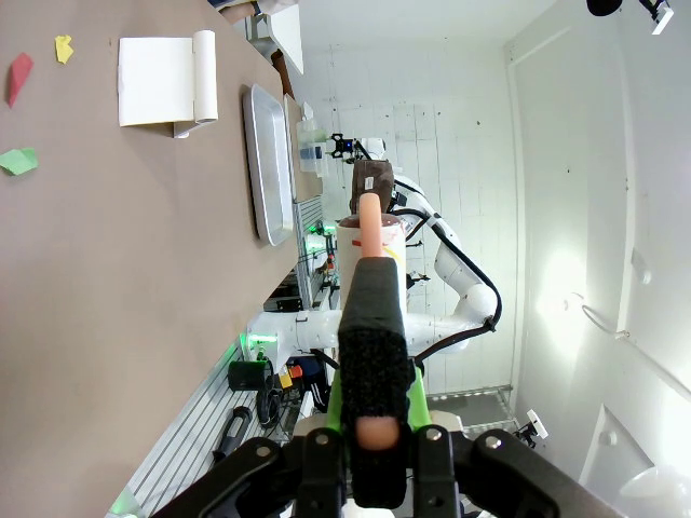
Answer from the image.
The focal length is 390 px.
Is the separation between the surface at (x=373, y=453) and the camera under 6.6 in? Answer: Yes.
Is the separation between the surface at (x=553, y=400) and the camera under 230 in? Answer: Yes.
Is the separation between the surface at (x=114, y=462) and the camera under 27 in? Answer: Yes.
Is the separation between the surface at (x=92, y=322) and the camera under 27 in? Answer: Yes.
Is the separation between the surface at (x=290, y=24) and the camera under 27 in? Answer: No.
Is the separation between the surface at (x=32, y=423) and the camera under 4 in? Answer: No.
